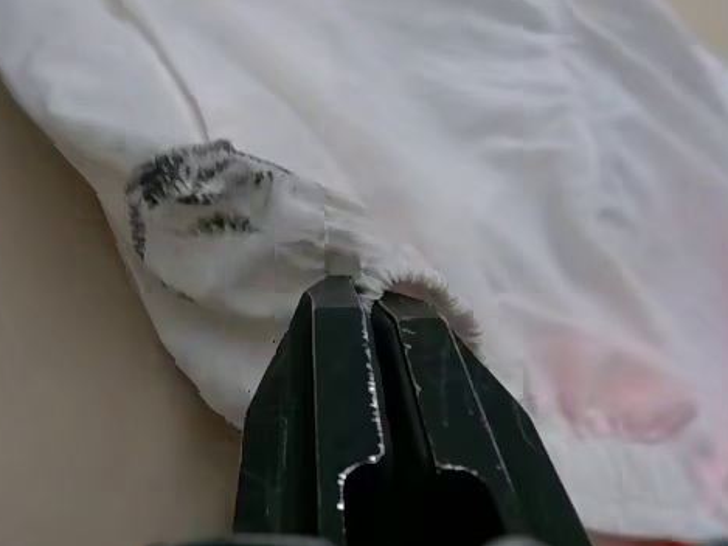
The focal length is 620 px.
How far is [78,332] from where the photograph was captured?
140 mm

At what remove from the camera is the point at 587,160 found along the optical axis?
0.889 ft

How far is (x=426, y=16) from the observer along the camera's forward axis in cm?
26.4

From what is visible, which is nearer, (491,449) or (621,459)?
(491,449)

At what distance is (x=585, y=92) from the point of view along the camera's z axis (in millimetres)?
302

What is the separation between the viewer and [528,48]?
292 millimetres

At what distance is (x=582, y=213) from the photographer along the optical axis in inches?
9.91

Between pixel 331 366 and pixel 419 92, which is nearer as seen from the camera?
pixel 331 366

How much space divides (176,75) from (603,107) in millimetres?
218

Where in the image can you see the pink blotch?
[632,404]

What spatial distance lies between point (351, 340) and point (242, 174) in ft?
0.146

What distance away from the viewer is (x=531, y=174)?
0.831ft

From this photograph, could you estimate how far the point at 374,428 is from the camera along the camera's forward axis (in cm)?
6.1

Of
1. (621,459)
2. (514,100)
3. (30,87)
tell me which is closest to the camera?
(30,87)

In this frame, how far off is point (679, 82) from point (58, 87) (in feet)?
1.081

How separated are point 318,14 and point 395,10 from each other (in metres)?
0.041

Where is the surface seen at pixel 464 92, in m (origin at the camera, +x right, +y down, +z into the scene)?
(0.042, -0.076, 0.258)

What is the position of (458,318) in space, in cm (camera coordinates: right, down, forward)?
(1.5, 0.8, 10.3)
